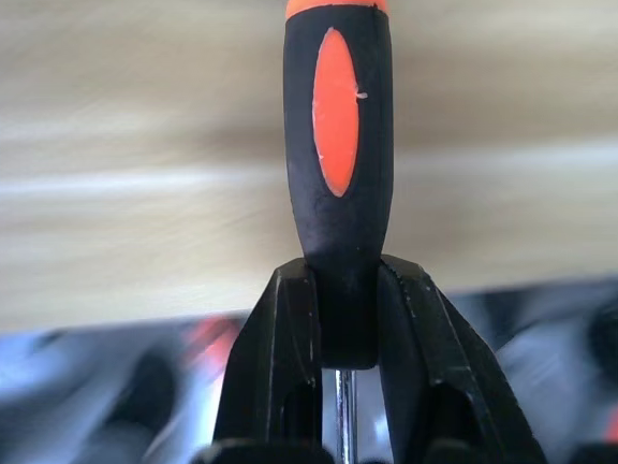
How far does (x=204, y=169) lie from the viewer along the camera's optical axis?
0.498ft

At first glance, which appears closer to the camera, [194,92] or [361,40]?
[361,40]

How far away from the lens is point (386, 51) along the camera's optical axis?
84 millimetres

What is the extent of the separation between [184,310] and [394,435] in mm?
94

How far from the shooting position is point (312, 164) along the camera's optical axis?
8.5 cm

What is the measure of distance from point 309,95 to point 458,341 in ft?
0.174

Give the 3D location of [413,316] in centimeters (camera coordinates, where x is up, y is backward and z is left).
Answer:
(-1.5, -7.2, -1.8)

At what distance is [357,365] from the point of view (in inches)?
3.61

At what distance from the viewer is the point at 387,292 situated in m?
0.082

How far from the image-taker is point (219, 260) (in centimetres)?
15.1

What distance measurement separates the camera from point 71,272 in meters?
0.146

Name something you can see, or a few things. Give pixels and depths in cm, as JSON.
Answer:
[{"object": "screwdriver", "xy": [334, 158], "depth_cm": 8.3}]

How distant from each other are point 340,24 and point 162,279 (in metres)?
0.106

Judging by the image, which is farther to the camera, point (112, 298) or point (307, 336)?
point (112, 298)

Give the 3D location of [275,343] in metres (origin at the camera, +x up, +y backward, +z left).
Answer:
(-0.018, -0.068, 0.006)

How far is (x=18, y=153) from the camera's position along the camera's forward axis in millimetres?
147

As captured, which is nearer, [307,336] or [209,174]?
[307,336]

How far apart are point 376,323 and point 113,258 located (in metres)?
0.101
